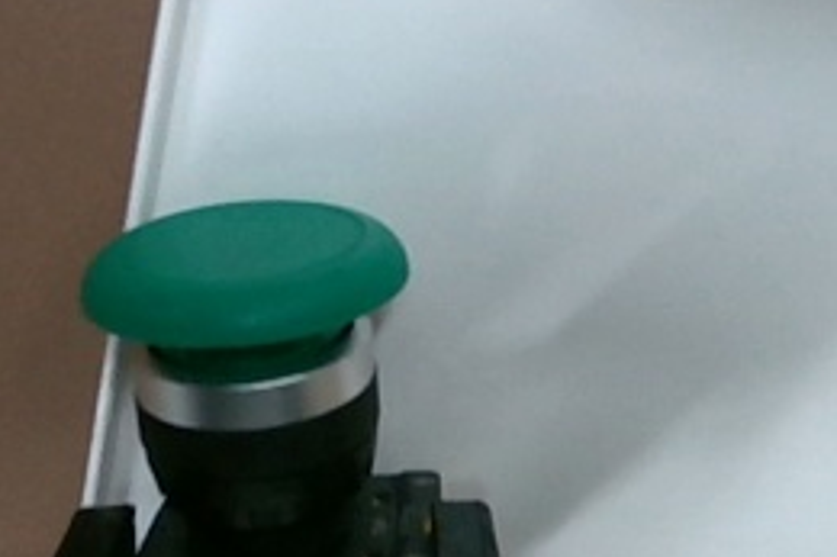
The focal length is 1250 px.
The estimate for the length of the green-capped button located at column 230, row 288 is 36 millimetres.
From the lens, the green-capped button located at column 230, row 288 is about 137 millimetres away.
